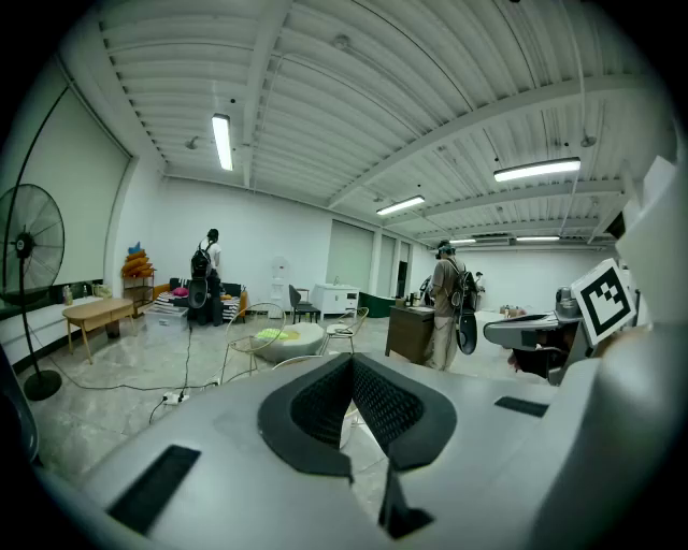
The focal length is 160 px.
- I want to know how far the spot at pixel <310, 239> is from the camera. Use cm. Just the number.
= 368.8
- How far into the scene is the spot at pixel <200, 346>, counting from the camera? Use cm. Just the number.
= 148.4
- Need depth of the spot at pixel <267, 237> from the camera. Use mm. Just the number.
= 3187
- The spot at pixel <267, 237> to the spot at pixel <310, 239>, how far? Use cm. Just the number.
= 96.6
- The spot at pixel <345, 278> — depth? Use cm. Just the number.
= 439.0
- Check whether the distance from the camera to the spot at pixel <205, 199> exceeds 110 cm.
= yes
